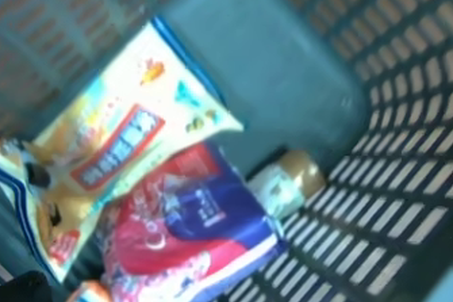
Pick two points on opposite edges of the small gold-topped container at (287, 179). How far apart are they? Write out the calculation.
Physical span ≈ 4.7 cm
Edges: (273, 162), (304, 204)
Apparent span = √((304 - 273)² + (204 - 162)²) = 52 px
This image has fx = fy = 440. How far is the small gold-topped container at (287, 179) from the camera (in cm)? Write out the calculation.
Depth = focal length × physical span / apparent span = 440 × 4.7 / 52 = 39.8 cm
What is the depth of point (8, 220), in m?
0.391
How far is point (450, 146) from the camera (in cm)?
29.1
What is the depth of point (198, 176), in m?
0.352
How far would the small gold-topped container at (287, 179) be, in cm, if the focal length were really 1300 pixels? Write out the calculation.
Depth = focal length × physical span / apparent span = 1300 × 4.7 / 52 = 117.5 cm
